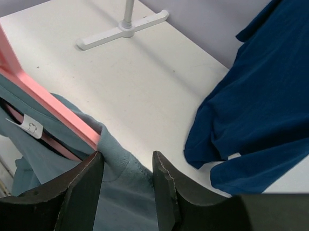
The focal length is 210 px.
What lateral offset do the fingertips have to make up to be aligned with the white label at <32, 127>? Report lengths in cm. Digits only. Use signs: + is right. -8.7
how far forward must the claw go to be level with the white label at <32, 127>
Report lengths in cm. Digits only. 4.0
